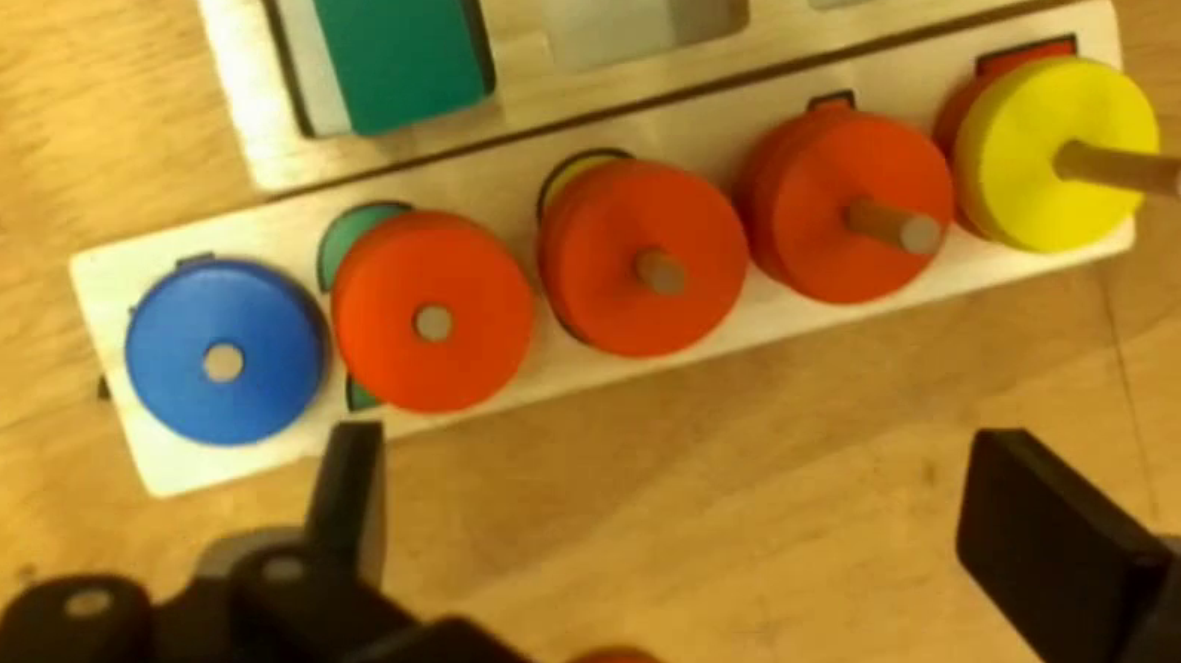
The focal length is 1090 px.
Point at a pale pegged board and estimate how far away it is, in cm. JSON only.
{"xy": [180, 464], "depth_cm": 22.5}
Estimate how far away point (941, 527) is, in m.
0.26
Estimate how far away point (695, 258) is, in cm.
20.0
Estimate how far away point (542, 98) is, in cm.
21.2
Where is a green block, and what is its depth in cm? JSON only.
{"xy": [396, 24], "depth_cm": 18.4}
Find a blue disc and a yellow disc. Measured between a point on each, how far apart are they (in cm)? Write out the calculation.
Blue disc: pixel (224, 411), depth ≈ 21.2 cm
Yellow disc: pixel (1027, 156), depth ≈ 20.3 cm
Difference across the image ≈ 15.9 cm
Depth difference = 21.2 - 20.3 = 0.9 cm
Straight-line distance = √(difference across the image² + depth difference²) = √(15.9² + 0.9²) = 15.9 cm
